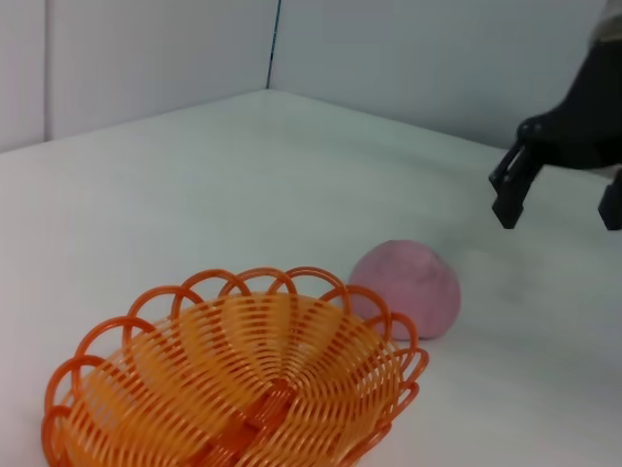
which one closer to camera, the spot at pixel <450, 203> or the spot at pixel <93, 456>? The spot at pixel <93, 456>.
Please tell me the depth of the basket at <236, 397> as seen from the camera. Approximately 0.294 m.
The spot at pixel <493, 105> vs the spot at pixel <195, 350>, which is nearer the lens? The spot at pixel <195, 350>.
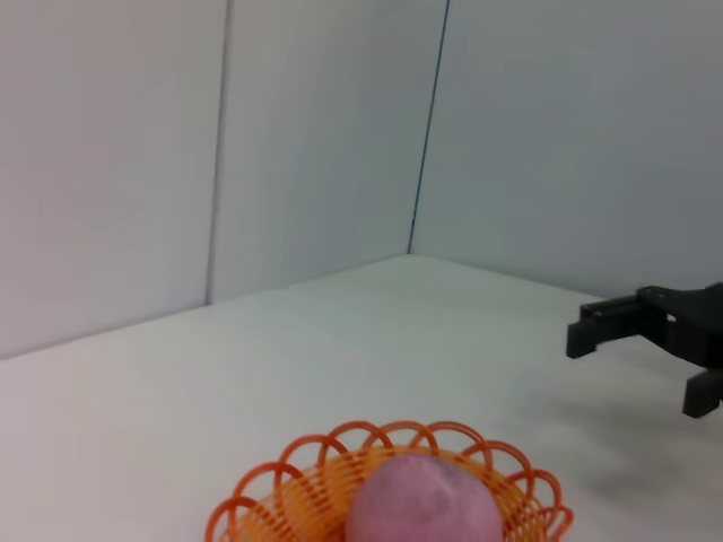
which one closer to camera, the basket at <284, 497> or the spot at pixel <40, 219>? The basket at <284, 497>.
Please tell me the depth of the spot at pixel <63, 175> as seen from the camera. Approximately 0.471 m.
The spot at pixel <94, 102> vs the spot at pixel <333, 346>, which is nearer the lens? The spot at pixel <94, 102>.
